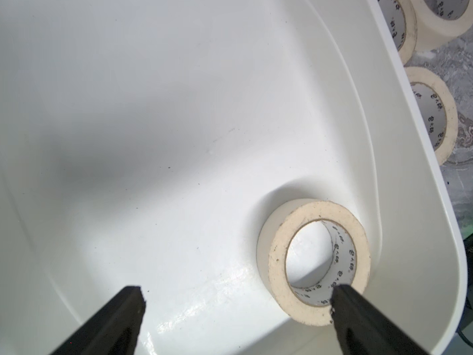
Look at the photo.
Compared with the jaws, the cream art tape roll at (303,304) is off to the right.
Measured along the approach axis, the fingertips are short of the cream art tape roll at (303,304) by 7.7 cm.
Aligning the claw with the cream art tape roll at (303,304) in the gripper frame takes 6.4 cm to the right and 11.5 cm down.
